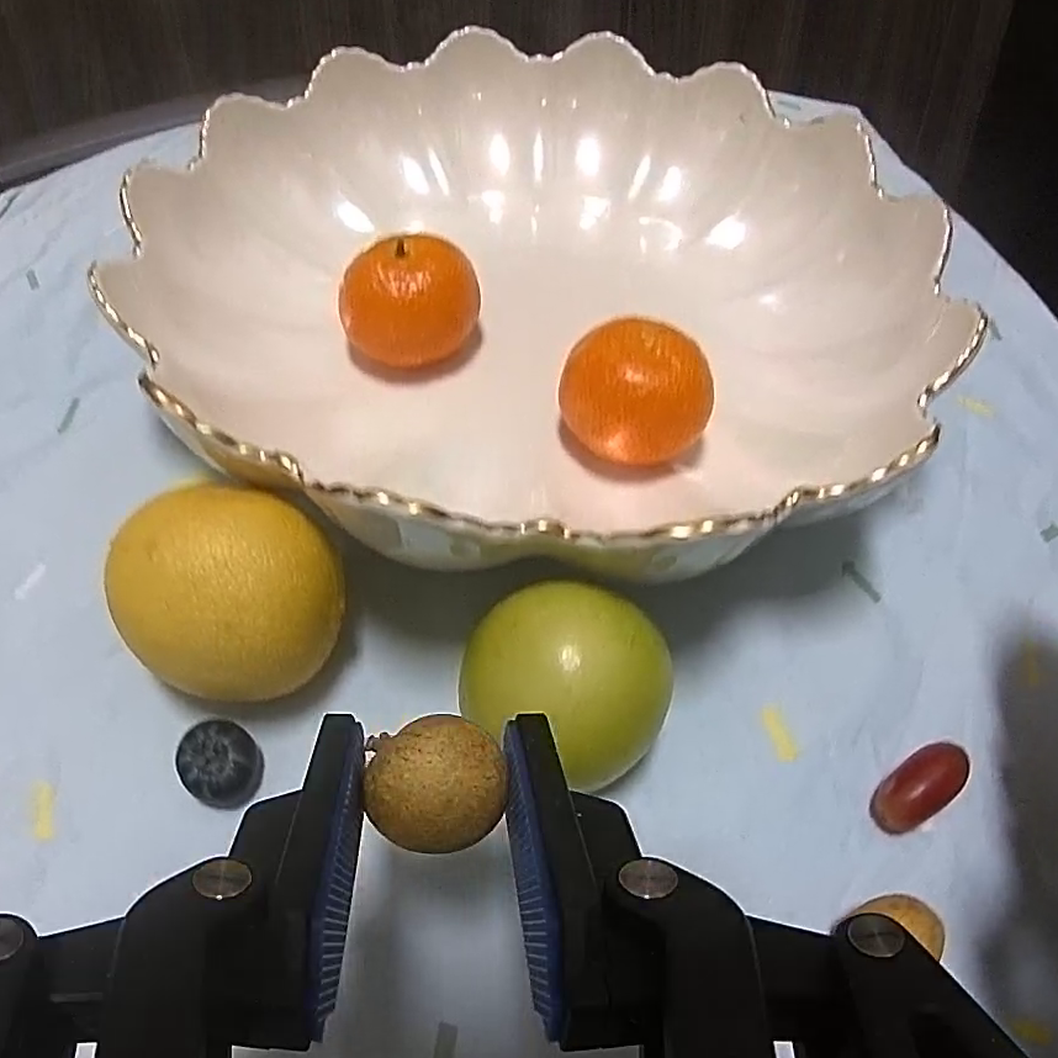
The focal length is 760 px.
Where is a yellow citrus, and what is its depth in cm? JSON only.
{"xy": [225, 590], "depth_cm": 15.9}
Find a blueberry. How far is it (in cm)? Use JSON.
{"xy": [221, 760], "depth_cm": 17.3}
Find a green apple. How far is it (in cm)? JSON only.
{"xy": [565, 666], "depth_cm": 15.0}
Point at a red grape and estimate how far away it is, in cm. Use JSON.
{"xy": [919, 787], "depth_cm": 15.4}
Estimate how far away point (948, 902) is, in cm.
14.6
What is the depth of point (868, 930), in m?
0.061
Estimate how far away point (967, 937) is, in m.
0.139
